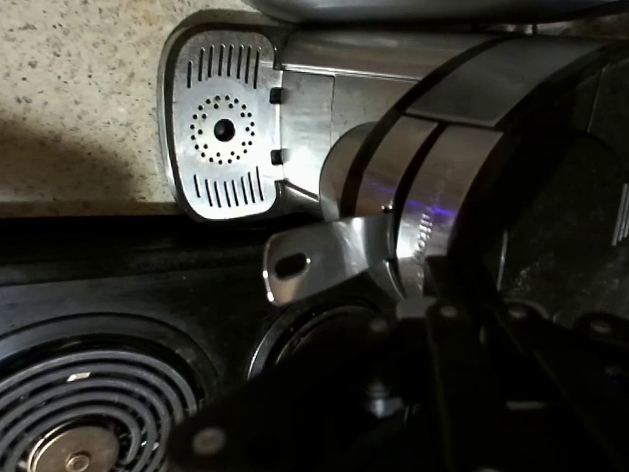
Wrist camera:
**Is the rounded dark lid at 577,261 at a shallower depth than the point at 126,393?**
yes

**Not the pixel distance, the real one: how far is the rounded dark lid at 577,261 from the coil burner at 77,406? (in inches)**
14.3 inches

**For this image, is the coil burner at 77,406 less than 6.9 inches away from the camera?**
no

**what's the real distance the point at 126,393 to the point at 218,86
(in inches)**
10.2 inches

**How much distance separates the camera from the point at 218,86? (in inches)**
16.7 inches

